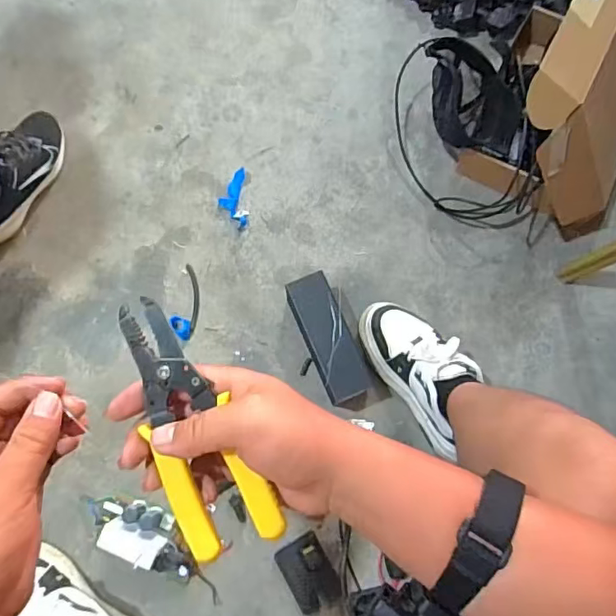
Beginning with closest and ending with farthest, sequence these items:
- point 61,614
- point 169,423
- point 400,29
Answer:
point 169,423
point 61,614
point 400,29

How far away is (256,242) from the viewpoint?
0.958m

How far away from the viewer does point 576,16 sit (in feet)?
2.325

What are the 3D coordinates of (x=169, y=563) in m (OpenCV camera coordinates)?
(-0.202, 0.374, 0.801)

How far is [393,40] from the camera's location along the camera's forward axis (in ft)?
3.541

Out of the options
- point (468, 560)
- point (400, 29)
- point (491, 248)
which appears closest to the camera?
point (468, 560)

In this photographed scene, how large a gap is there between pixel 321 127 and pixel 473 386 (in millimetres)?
590

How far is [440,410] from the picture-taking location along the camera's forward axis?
77.5 centimetres

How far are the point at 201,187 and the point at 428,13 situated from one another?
0.604 metres

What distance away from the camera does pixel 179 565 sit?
80.4 centimetres

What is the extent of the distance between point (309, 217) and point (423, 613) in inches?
29.56

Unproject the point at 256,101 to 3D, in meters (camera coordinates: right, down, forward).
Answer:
(-0.102, -0.410, 1.027)

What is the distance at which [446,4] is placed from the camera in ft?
3.422

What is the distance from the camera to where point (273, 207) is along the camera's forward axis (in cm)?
97.4

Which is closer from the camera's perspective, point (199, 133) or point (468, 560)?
point (468, 560)

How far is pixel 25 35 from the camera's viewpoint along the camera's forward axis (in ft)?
3.476

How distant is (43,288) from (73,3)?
2.017 feet

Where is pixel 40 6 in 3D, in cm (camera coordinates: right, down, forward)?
(-55.5, -62.8, 107.3)

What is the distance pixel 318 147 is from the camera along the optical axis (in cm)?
101.0

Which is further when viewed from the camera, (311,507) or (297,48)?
(297,48)

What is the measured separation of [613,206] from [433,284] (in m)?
0.387

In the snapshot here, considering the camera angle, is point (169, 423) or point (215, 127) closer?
point (169, 423)

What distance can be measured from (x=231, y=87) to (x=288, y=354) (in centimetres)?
54.6
